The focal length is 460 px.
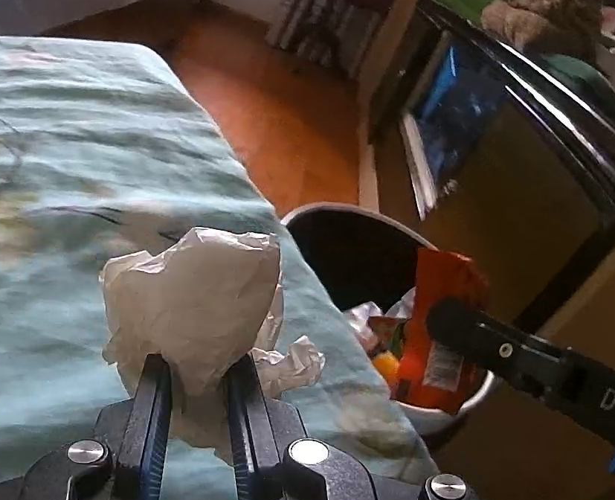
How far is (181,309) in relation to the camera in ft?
0.349

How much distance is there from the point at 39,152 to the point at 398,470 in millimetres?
248

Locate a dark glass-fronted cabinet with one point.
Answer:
(514, 148)

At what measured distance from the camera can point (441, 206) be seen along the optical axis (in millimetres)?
739

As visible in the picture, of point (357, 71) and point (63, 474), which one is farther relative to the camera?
point (357, 71)

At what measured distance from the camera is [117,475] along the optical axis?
0.069 m

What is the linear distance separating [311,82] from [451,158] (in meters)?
1.398

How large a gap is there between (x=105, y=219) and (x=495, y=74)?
2.477 feet

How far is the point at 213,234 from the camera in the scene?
11.2cm

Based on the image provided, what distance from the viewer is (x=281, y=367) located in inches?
4.82

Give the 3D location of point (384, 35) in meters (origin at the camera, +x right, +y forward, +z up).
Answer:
(0.411, 1.994, 0.994)

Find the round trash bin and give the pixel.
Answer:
(449, 424)

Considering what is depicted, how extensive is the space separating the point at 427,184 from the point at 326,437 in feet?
2.647

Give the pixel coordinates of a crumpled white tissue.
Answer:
[194,300]

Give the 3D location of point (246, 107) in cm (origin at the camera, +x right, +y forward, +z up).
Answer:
(-20.5, 159.1, 51.2)

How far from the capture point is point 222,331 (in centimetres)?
10.7

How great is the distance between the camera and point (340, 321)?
23.5 cm

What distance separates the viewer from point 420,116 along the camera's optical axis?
1.179 metres

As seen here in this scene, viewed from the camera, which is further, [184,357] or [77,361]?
[77,361]

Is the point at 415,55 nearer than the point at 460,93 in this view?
No

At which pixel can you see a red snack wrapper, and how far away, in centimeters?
(434, 279), 18.7 centimeters
